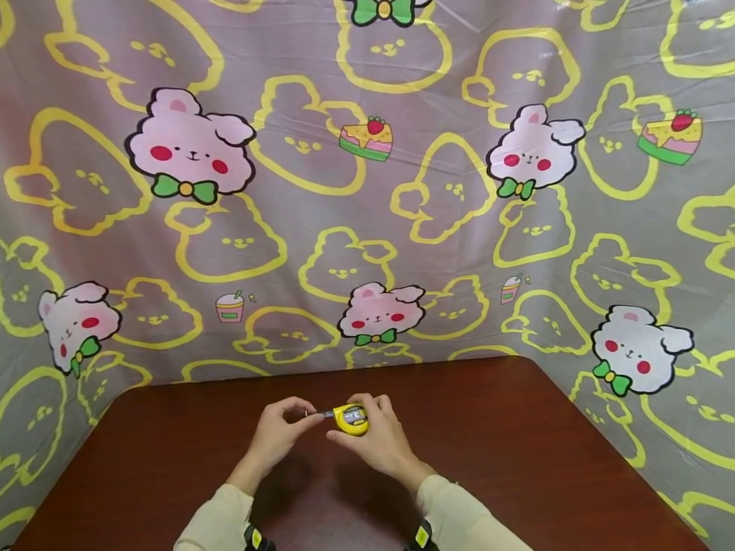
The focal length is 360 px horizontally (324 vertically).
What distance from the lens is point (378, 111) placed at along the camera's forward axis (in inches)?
22.95

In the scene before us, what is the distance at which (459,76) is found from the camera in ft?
2.01

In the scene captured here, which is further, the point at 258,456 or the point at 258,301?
the point at 258,301

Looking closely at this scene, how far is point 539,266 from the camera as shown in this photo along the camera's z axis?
0.83m

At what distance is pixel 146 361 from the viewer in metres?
0.79

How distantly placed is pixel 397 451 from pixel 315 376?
0.42 metres

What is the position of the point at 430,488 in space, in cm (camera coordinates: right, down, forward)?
(8.0, 30.3, 46.2)

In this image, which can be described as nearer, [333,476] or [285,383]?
[333,476]

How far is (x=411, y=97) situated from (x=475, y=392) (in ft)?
2.31

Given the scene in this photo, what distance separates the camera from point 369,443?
1.740 feet

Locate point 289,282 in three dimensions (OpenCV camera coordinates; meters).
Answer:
(-0.156, 0.016, 0.723)

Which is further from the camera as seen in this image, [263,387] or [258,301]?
[263,387]

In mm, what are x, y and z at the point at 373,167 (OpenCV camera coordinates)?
(11, -207, 625)

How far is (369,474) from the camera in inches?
26.18

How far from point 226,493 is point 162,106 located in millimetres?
621

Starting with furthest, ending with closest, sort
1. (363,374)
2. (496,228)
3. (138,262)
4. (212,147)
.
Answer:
(363,374)
(496,228)
(138,262)
(212,147)

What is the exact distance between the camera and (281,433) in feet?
1.77

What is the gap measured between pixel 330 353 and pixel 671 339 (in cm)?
63.9

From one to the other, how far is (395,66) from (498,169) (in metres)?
0.28

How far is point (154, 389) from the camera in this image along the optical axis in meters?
0.84

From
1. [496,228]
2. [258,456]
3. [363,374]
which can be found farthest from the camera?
[363,374]

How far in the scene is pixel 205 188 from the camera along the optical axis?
0.62 m

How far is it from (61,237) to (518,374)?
1014 mm
